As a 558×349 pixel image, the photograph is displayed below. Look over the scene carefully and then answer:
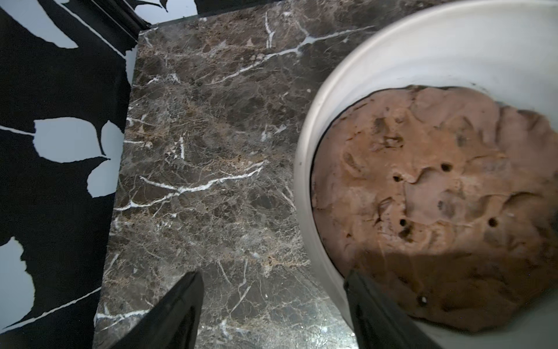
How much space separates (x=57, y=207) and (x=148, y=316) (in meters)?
0.38

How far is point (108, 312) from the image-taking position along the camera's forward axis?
1.044 ft

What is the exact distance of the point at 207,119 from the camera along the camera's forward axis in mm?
344

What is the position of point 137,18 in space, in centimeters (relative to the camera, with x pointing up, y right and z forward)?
(30.3, -29.3, 41.8)

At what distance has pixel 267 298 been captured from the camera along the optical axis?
0.886 ft

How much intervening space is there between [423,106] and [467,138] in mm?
40

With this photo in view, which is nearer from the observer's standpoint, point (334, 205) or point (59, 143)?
point (334, 205)

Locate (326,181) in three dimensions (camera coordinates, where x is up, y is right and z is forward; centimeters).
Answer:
(-1.0, 4.5, 16.7)

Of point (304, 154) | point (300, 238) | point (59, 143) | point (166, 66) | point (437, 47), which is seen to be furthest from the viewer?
point (166, 66)

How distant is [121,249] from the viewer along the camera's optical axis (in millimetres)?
335

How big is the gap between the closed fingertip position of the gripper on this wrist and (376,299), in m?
0.04

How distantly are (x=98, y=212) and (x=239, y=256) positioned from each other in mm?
286

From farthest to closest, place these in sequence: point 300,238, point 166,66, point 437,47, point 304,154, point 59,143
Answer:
point 166,66 → point 59,143 → point 300,238 → point 437,47 → point 304,154

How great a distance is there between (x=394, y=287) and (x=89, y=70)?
0.54 metres

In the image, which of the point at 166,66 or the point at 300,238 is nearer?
the point at 300,238

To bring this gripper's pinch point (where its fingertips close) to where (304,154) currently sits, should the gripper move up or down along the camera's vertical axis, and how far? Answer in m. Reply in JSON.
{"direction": "up", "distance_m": 0.059}

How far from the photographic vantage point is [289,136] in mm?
306

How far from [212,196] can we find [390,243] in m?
0.25

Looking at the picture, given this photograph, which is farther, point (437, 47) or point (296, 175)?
point (437, 47)

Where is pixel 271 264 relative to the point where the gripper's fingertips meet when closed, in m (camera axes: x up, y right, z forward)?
(-0.076, -0.004, 0.182)

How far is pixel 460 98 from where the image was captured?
161mm

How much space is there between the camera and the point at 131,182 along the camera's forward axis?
1.165ft

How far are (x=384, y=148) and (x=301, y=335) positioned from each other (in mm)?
243

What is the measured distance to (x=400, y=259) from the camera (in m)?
0.15

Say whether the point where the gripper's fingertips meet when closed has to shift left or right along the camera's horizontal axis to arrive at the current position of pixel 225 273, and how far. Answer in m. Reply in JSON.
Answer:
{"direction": "left", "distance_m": 0.073}

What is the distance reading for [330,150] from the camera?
6.72 inches

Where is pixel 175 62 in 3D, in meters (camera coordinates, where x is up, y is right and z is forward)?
(0.194, -0.192, 0.383)
